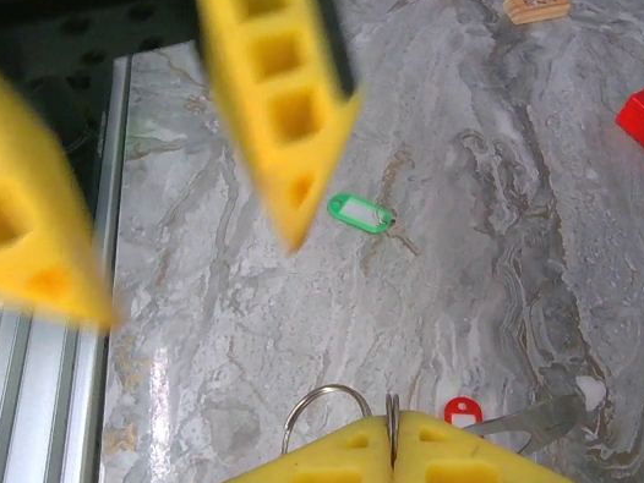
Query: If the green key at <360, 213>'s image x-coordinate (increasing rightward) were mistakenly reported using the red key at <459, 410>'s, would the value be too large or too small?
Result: too large
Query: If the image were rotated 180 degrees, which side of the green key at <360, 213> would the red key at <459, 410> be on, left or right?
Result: left
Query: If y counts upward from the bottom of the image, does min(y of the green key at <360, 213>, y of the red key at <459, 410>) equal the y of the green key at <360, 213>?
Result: no
